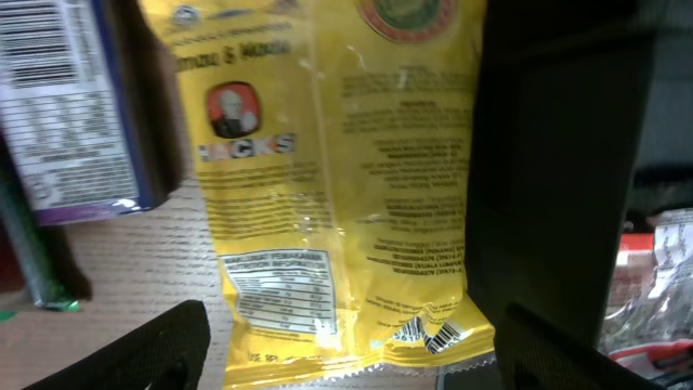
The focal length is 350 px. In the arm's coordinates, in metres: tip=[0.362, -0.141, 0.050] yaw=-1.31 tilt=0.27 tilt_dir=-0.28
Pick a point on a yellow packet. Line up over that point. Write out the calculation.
Yellow packet: at (328, 82)
Where the gripper would land: (338, 288)
Gap right in the picture ≈ -0.003 m
Gap up in the picture ≈ 0.063 m
Picture right, in the arm's axes = (cos(yaw), sin(yaw)) = (cos(-1.31), sin(-1.31)) = (0.258, -0.966)
Picture up, in the arm's axes = (-sin(yaw), cos(yaw)) = (0.966, 0.258)
Move = gap right · picture right + gap up · picture up = -0.003 · (0.258, -0.966) + 0.063 · (0.966, 0.258) = (0.060, 0.019) m
New position = tip + move = (0.362, -0.141) + (0.060, 0.019) = (0.422, -0.122) m
Length of the move = √(0.060² + 0.019²) = 0.063 m
Already lined up (within 0.02 m)? 0.063 ≥ 0.02, so no
